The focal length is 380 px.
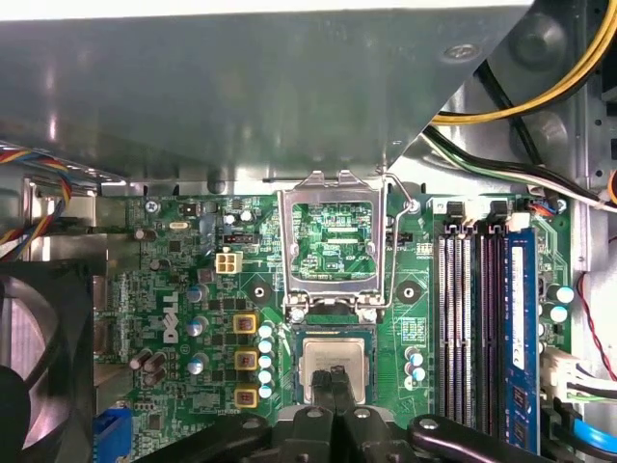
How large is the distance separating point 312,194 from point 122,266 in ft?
0.321

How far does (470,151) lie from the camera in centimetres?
20.1

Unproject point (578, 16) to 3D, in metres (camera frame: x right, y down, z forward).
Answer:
(0.142, -0.115, 0.198)

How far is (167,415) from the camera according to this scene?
7.73 inches

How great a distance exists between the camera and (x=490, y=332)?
18.3cm

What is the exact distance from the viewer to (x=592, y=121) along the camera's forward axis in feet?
0.635

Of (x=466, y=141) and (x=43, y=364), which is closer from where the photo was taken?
(x=43, y=364)

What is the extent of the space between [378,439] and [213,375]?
12.3 centimetres

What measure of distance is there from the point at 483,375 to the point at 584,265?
7.8 centimetres

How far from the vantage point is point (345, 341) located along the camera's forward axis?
186mm

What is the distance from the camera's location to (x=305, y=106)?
0.301 feet

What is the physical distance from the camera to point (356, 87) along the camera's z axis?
0.080 meters

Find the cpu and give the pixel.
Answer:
[336,365]

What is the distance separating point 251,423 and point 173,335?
10.9 centimetres

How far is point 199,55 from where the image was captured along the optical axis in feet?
0.216

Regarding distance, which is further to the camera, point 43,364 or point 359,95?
point 43,364

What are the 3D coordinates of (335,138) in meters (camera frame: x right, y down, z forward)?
(0.009, -0.031, 0.121)
